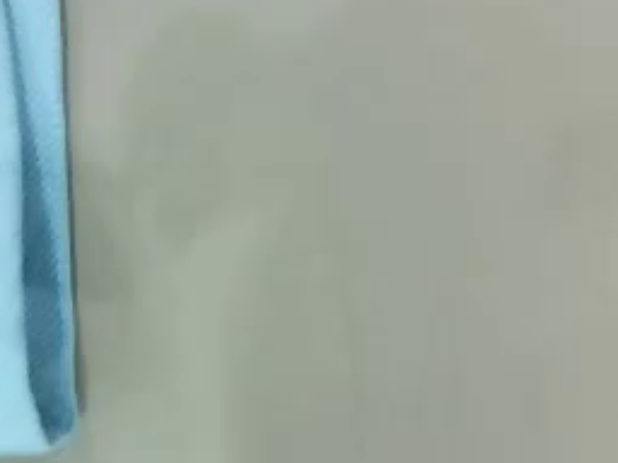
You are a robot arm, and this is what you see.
### What's the range from the camera to the spot at (x=121, y=206)? In cm, please.
Depth: 23 cm.

### Quick one: depth of the spot at (x=474, y=22)? In cm, please.
22 cm.

### Please report the distance between the lens and the spot at (x=525, y=3). In cm, please.
The depth is 22 cm.

